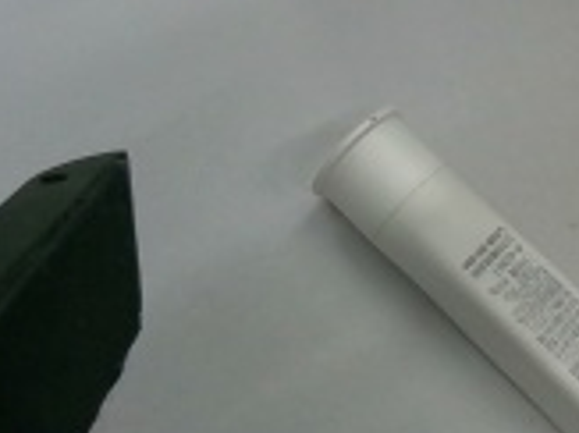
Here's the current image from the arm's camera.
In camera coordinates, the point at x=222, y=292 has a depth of 17cm.
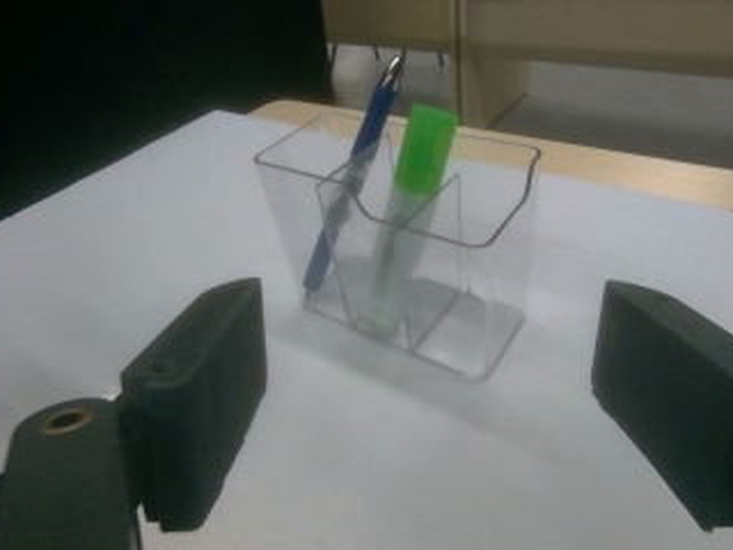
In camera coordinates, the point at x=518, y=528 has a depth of 19cm.
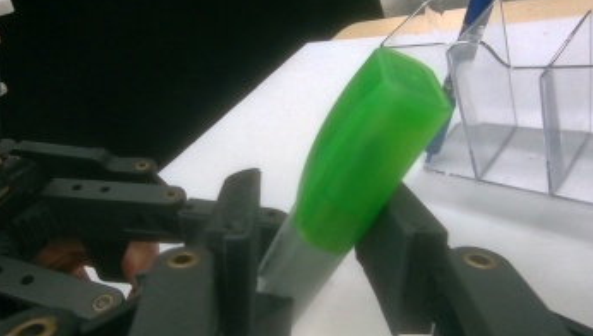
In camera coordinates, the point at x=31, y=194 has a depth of 12cm.
